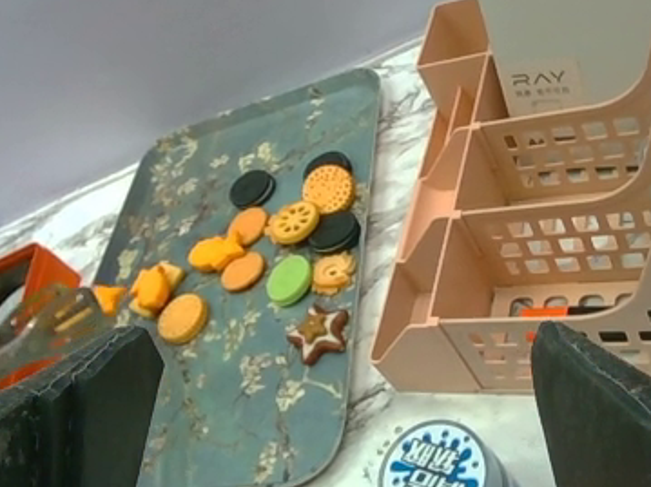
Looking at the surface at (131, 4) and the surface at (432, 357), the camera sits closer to the surface at (432, 357).
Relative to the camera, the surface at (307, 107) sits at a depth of 30.3 inches.
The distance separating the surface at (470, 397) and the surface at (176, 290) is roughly 12.5 inches.
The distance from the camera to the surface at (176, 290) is 26.5 inches.
